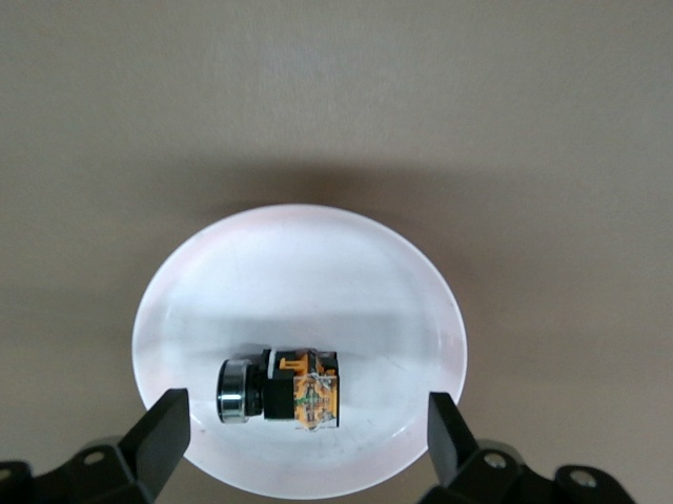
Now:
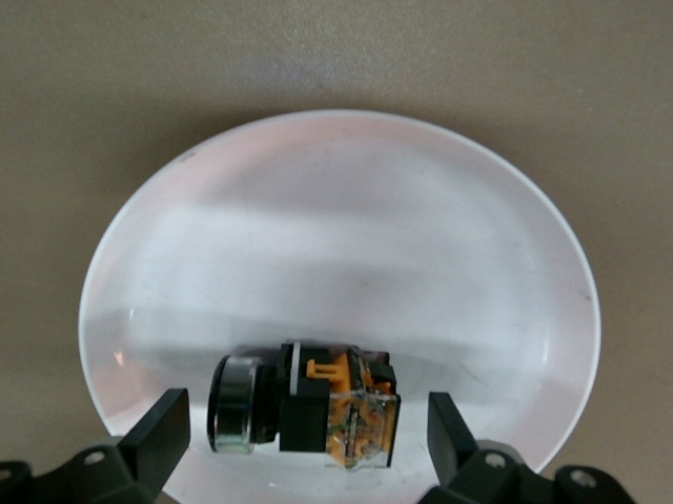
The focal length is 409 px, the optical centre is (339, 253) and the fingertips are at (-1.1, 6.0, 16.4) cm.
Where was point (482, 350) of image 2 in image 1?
[397, 345]
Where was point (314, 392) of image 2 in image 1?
[284, 377]
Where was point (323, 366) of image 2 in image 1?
[291, 362]
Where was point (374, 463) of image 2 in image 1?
[328, 424]
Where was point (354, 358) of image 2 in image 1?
[312, 356]
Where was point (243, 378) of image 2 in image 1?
[238, 373]
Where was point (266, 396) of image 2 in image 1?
[254, 382]
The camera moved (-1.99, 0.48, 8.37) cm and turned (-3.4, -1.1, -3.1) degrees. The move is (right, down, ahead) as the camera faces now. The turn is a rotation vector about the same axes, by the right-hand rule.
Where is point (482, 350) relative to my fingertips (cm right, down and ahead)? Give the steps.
In image 1: (397, 345)
Lens distortion: small
Without the rotation = (397, 345) rotated by (3.4, 1.1, 3.1) degrees = (400, 323)
Disparity in x = 400 - 482 = -82 px
Pixels from centre = 400 - 339 = 61 px
Depth = (focal length * move right - pixels from centre * move ahead) / disparity = (409 * (-1.99) - 61 * 8.37) / (-82) = (-813.91 - 510.57) / (-82) = -1324.48 / (-82) = 16.2 cm
Right of the camera = (x - centre x) * depth / focal length = (482 - 339) * 16.2 / 409 = 5.7 cm
Down from the camera = (y - centre y) * depth / focal length = (350 - 253) * 16.2 / 409 = 3.8 cm
From the fingertips = (right, down, depth) - fingertips = (5.7, 3.8, 16.2) - (-1.1, 6.0, 16.4) = (6.8, -2.2, -0.2) cm
If I closed now, would that point be between the fingertips? no
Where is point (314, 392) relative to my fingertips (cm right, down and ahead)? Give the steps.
In image 1: (284, 377)
Lens distortion: small
Without the rotation = (284, 377) rotated by (3.4, 1.1, 3.1) degrees = (287, 348)
Disparity in y = 348 - 392 = -44 px
Pixels from centre = 348 - 253 = 95 px
Depth = (focal length * move down - pixels from centre * move ahead) / disparity = (409 * 0.48 - 95 * 8.37) / (-44) = (196.32 - 795.15) / (-44) = -598.83 / (-44) = 13.6 cm
Right of the camera = (x - centre x) * depth / focal length = (314 - 339) * 13.6 / 409 = -0.8 cm
Down from the camera = (y - centre y) * depth / focal length = (392 - 253) * 13.6 / 409 = 4.6 cm
From the fingertips = (right, down, depth) - fingertips = (-0.8, 4.6, 13.6) - (-1.1, 6.0, 16.4) = (0.3, -1.4, -2.8) cm
If I closed now, would that point be between the fingertips? maybe
